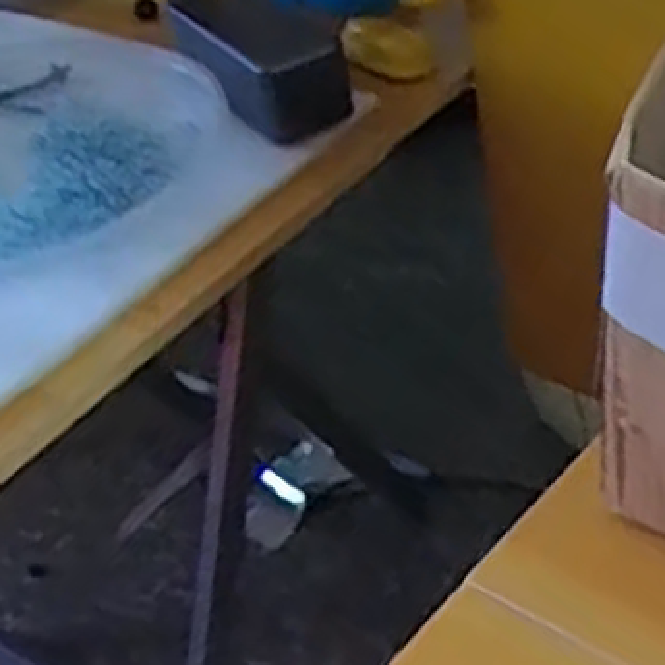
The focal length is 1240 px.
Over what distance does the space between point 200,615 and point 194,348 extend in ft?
1.208

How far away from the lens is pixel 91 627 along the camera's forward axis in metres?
1.176

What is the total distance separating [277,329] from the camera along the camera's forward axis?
1.763 meters

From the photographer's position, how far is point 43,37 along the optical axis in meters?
0.791

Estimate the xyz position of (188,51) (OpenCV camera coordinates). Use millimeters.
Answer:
(-80, -157, 693)

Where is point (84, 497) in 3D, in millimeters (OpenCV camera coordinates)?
(-238, 158, 1256)

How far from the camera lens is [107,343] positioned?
0.583 m

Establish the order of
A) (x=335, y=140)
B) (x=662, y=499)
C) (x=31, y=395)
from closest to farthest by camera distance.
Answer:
(x=662, y=499), (x=31, y=395), (x=335, y=140)

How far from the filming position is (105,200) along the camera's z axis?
65.8 centimetres

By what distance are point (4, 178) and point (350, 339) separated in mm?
1140

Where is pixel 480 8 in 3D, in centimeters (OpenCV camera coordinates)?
(8.5, -18.8, 70.3)

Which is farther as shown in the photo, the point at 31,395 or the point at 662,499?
the point at 31,395

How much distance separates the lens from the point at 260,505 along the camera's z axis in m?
1.238

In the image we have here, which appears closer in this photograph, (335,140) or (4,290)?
(4,290)

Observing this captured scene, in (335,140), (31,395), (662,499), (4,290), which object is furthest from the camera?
(335,140)

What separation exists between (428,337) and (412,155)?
29.2 centimetres

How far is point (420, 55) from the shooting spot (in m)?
0.745

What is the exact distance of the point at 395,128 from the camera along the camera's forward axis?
2.367 ft

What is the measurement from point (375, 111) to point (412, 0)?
0.235 feet

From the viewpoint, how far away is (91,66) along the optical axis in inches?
30.94

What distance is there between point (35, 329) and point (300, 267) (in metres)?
1.098

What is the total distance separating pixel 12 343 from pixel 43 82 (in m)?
0.214

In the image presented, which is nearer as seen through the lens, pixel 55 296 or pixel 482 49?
pixel 55 296
